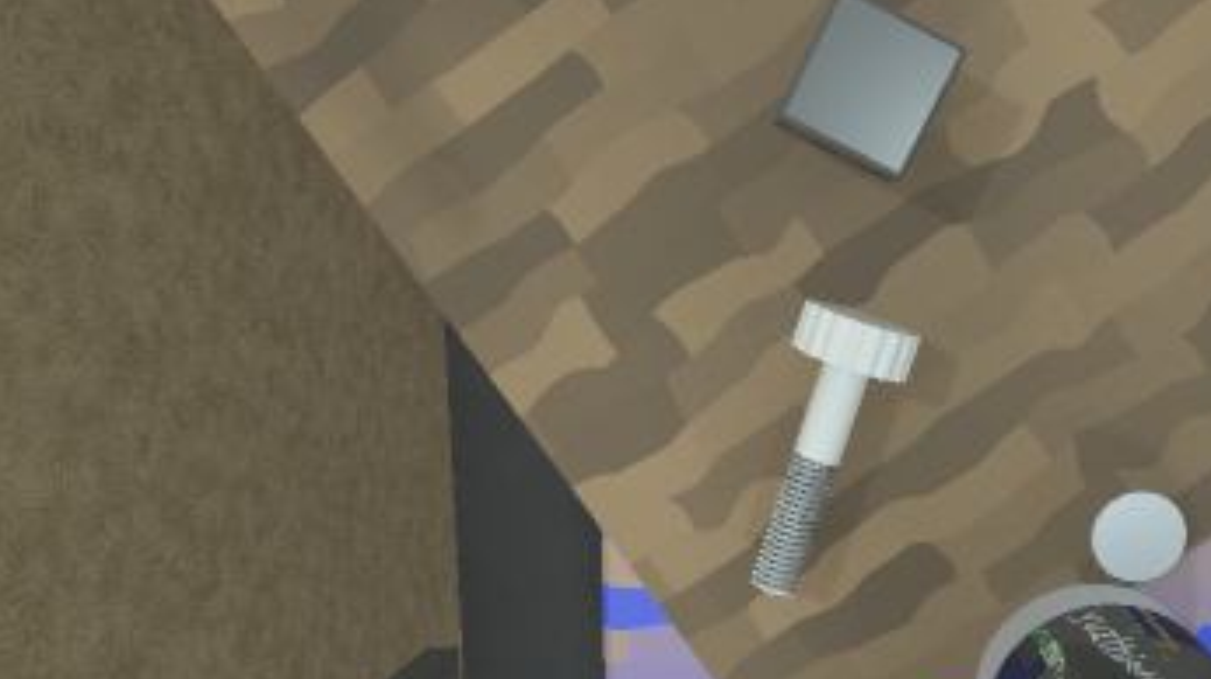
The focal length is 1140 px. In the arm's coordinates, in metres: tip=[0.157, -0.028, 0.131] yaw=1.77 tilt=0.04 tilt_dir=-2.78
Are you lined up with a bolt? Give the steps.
Bolt: at (827, 425)
Where the gripper would land: (763, 471)
Error right in the picture ≈ 0.016 m
Error up in the picture ≈ 0.016 m
Picture right, in the arm's axes = (cos(yaw), sin(yaw)) = (cos(1.77), sin(1.77)) = (-0.198, 0.980)
Picture up, in the arm's axes = (-sin(yaw), cos(yaw)) = (-0.980, -0.198)
Move = error right · picture right + error up · picture up = 0.016 · (-0.198, 0.980) + 0.016 · (-0.980, -0.198) = (-0.019, 0.013) m
Target = tip + move = (0.157, -0.028) + (-0.019, 0.013) = (0.138, -0.015) m
Length of the move = √((-0.019)² + 0.013²) = 0.023 m
Lined up (within 0.02 m)? 0.023 ≥ 0.02, so no
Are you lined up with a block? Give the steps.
Block: at (869, 85)
Where the gripper would land: (763, 471)
Error right in the picture ≈ 0.023 m
Error up in the picture ≈ 0.093 m
Picture right, in the arm's axes = (cos(yaw), sin(yaw)) = (cos(1.77), sin(1.77)) = (-0.198, 0.980)
Picture up, in the arm's axes = (-sin(yaw), cos(yaw)) = (-0.980, -0.198)
Move = error right · picture right + error up · picture up = 0.023 · (-0.198, 0.980) + 0.093 · (-0.980, -0.198) = (-0.096, 0.004) m
Target = tip + move = (0.157, -0.028) + (-0.096, 0.004) = (0.061, -0.024) m
Length of the move = √((-0.096)² + 0.004²) = 0.096 m
Lined up (within 0.02 m)? 0.096 ≥ 0.02, so no
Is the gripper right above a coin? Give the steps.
Coin: at (1139, 537)
Where the gripper would land: (763, 471)
Error right in the picture ≈ 0.098 m
Error up in the picture ≈ -0.017 m
Picture right, in the arm's axes = (cos(yaw), sin(yaw)) = (cos(1.77), sin(1.77)) = (-0.198, 0.980)
Picture up, in the arm's axes = (-sin(yaw), cos(yaw)) = (-0.980, -0.198)
Move = error right · picture right + error up · picture up = 0.098 · (-0.198, 0.980) + (-0.017) · (-0.980, -0.198) = (-0.003, 0.099) m
Target = tip + move = (0.157, -0.028) + (-0.003, 0.099) = (0.154, 0.071) m
Length of the move = √((-0.003)² + 0.099²) = 0.099 m
Lined up (within 0.02 m)? 0.099 ≥ 0.02, so no
